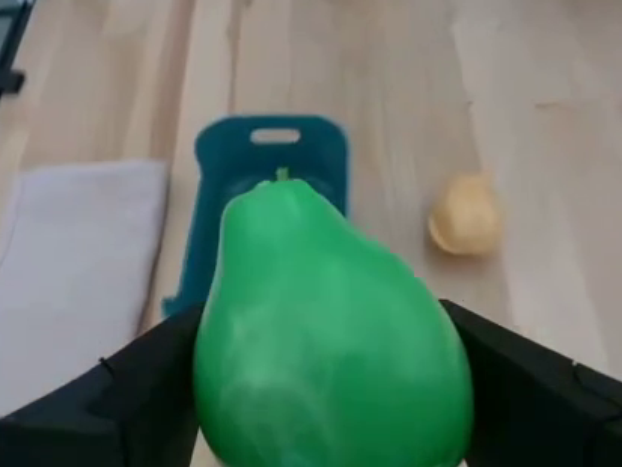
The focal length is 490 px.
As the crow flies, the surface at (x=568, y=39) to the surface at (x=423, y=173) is 17.3 cm.
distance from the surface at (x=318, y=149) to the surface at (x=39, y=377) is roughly 23.5 cm
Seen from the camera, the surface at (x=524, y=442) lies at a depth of 7.3 cm.
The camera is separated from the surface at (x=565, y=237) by 33.1 cm.
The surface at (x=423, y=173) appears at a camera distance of 36.0 cm.
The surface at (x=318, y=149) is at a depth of 33.2 cm.
